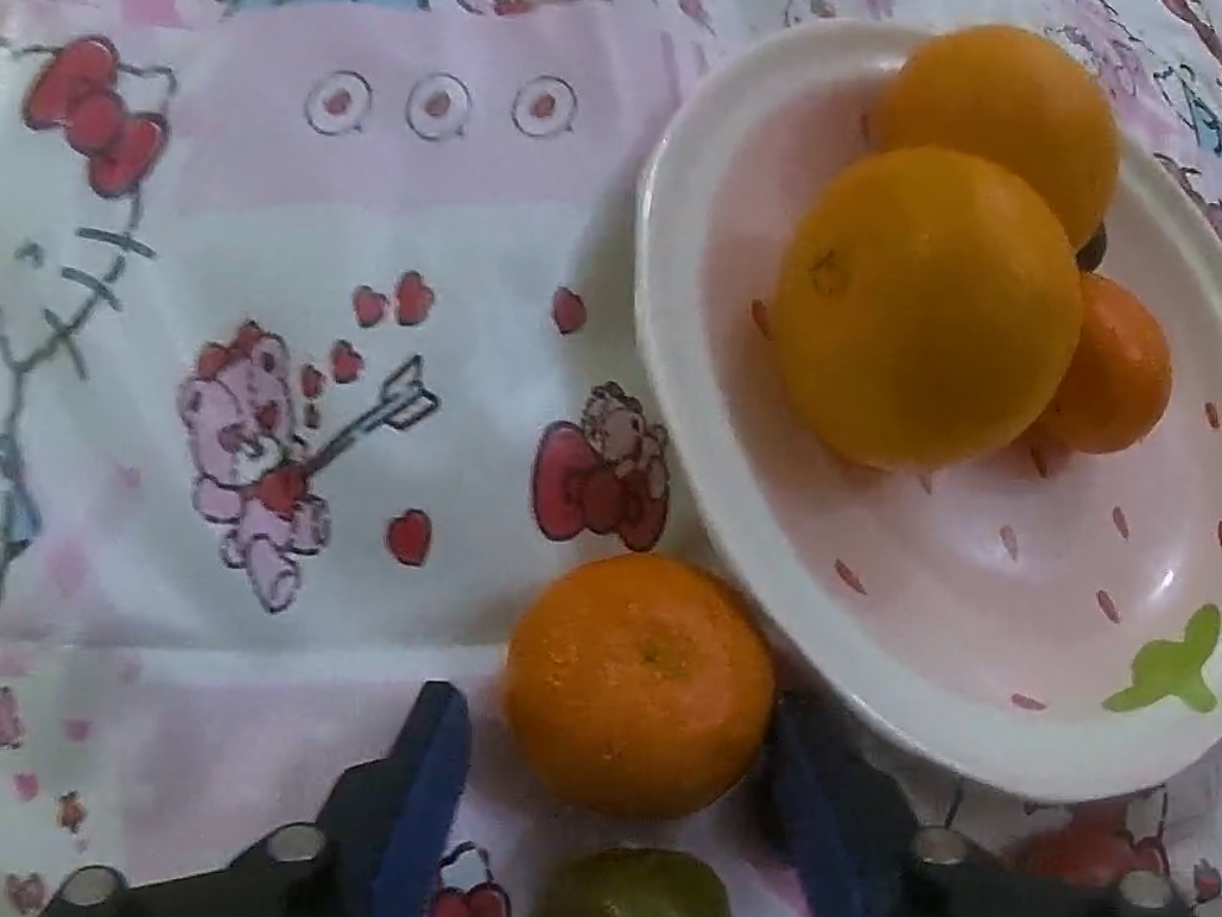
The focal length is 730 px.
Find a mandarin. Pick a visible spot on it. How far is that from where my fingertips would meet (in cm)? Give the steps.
Where the fingertips would meet: pixel (613, 710), depth ~ 13.1 cm
Mandarin: pixel (640, 676), depth ~ 10.6 cm
Forward = object depth - fingertip depth = 10.6 - 13.1 = -2.5 cm
Right of the fingertips ~ 0.4 cm
Down from the fingertips ~ -1.2 cm
Total distance = sqrt(forward**2 + right**2 + down**2) = sqrt((-2.5)**2 + 0.4**2 + (-1.2)**2) = 2.8 cm
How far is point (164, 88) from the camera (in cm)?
12.3
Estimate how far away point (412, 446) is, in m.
0.128
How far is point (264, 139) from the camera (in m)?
0.128
